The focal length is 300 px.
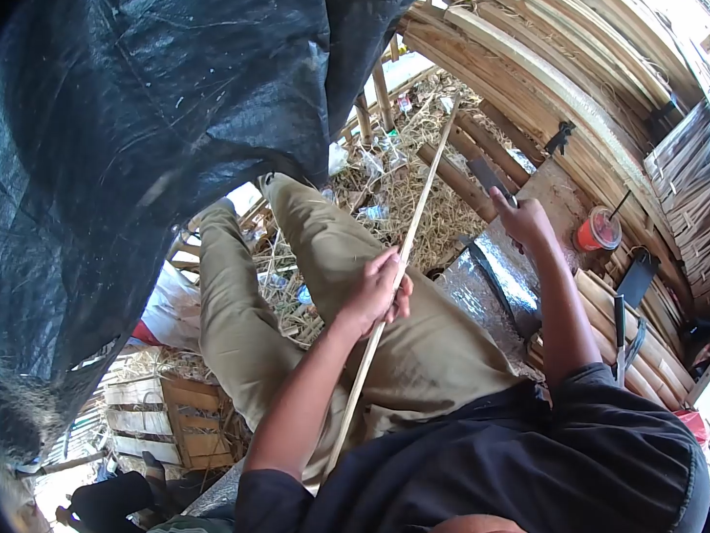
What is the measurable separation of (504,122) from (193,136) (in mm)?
709

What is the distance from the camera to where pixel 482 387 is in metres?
0.379

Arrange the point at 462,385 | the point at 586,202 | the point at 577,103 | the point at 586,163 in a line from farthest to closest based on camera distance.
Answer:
1. the point at 586,202
2. the point at 586,163
3. the point at 577,103
4. the point at 462,385

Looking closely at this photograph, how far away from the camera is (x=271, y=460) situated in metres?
0.315

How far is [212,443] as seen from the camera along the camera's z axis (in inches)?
37.43

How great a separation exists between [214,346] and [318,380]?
0.228 m

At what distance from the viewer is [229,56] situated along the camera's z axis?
0.296m

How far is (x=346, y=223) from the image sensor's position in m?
0.605

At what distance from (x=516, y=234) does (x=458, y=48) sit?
49.2cm

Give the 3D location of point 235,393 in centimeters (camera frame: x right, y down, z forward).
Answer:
(-21.6, 21.9, 46.3)

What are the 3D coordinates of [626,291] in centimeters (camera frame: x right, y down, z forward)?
(58.3, 5.8, 45.0)

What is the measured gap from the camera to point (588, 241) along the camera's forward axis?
0.498m

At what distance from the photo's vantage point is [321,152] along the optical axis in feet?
1.872

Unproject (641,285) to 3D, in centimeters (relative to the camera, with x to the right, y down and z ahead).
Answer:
(65.2, 4.8, 45.2)

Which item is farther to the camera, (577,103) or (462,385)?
(577,103)

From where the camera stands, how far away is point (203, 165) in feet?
1.876

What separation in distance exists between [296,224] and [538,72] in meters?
0.609

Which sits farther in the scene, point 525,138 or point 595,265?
point 525,138

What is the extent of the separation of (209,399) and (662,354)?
1.446 metres

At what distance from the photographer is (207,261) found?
66.3 centimetres

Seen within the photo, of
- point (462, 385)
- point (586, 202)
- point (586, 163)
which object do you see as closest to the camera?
point (462, 385)

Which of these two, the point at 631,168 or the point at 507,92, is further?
the point at 507,92

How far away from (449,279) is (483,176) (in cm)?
21.7
